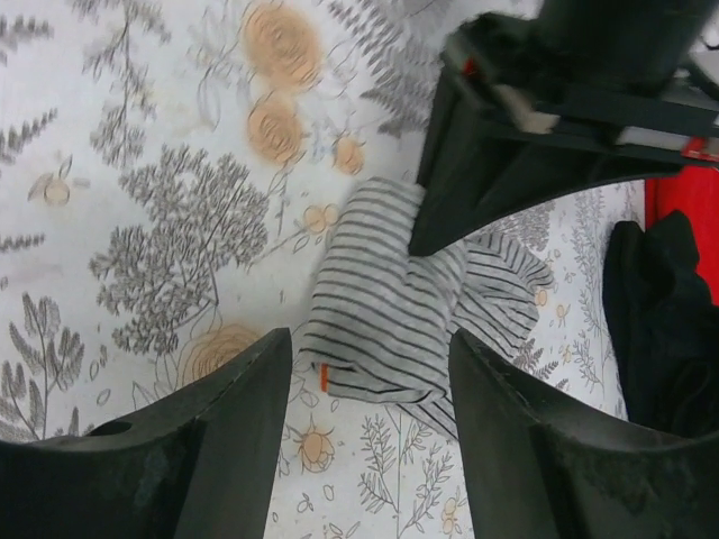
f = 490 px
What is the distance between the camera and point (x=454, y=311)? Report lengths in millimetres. 263 millimetres
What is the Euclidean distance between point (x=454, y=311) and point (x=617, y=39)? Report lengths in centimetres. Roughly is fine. 15 centimetres
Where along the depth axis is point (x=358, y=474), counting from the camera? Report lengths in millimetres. 232 millimetres
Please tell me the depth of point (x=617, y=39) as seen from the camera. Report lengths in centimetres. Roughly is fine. 15 centimetres
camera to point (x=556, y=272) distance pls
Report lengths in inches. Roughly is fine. 13 inches
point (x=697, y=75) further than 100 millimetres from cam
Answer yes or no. Yes
